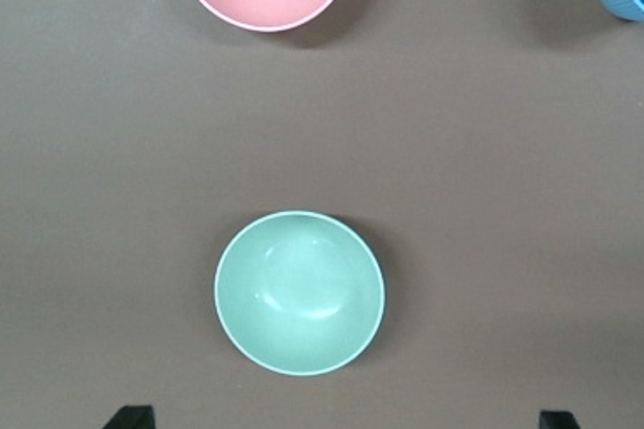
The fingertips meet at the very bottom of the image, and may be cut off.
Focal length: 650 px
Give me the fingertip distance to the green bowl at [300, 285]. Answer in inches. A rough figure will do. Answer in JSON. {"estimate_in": 16}
